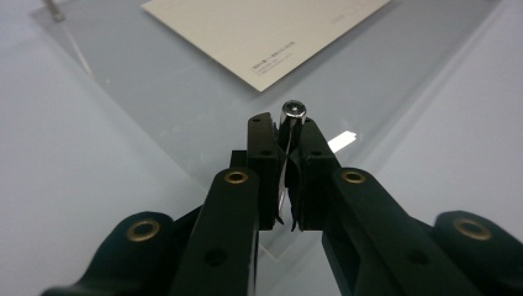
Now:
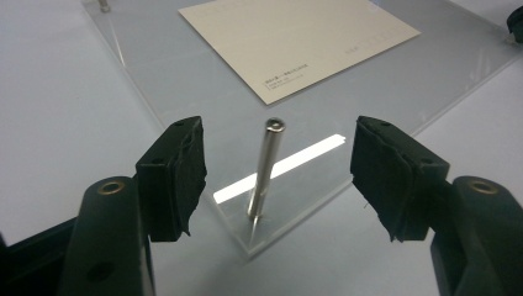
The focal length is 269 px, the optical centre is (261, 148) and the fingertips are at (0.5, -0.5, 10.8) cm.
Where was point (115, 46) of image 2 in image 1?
[78, 57]
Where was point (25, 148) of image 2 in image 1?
out of view
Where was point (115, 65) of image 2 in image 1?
[81, 79]
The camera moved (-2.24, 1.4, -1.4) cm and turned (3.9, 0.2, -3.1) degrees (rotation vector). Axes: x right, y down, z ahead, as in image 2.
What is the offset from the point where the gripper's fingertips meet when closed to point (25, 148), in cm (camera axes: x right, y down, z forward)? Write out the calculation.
Match in image 1: out of view, so can't triangulate
Depth ≈ 16.8 cm
Right of the camera ≈ -15.0 cm
Down from the camera ≈ 0.0 cm
Offset = (right, down, depth) - fingertips = (-15.0, 0.0, 16.8) - (0.5, -0.5, 10.8) = (-15.5, 0.5, 6.0) cm
Is that point where the fingertips would close? no
